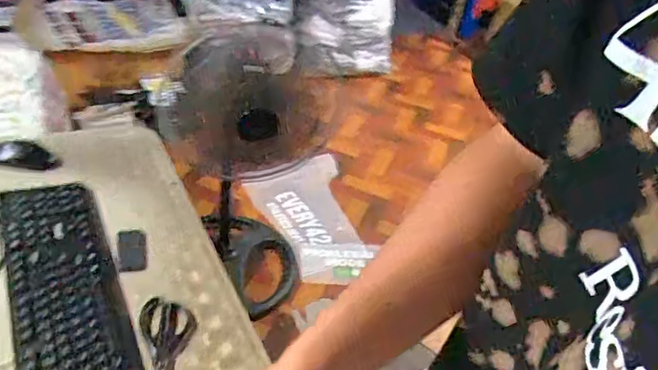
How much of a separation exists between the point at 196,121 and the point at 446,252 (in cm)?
259.2

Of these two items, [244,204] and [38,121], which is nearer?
[38,121]

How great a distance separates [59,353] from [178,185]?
41.2 centimetres

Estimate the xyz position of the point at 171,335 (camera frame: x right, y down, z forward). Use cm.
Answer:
(-21.0, 20.0, 70.3)

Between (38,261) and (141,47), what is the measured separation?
7.062 feet

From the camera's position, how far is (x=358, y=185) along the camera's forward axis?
2.454 m

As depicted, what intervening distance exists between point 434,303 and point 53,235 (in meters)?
0.652

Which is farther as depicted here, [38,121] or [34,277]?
[38,121]

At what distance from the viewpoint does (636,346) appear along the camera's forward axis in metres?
0.230

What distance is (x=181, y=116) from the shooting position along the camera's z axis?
266.7cm

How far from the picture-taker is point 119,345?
66.9 cm

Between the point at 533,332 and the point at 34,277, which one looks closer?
the point at 533,332

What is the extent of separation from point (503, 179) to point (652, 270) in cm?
14.4

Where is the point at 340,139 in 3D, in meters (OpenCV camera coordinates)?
(0.045, -0.233, 2.910)

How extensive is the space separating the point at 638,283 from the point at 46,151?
3.256 ft

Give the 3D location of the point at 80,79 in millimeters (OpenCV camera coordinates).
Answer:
(-1186, -501, 2550)

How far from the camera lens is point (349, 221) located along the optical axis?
2.300m

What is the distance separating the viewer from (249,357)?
713mm

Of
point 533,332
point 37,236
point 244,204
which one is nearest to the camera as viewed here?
point 533,332

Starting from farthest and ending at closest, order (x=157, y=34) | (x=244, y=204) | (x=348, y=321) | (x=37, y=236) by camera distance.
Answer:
(x=157, y=34) → (x=244, y=204) → (x=37, y=236) → (x=348, y=321)

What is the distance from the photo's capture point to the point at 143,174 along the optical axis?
3.254 ft

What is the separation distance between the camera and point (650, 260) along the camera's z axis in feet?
0.792

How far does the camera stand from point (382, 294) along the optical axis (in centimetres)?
36.2
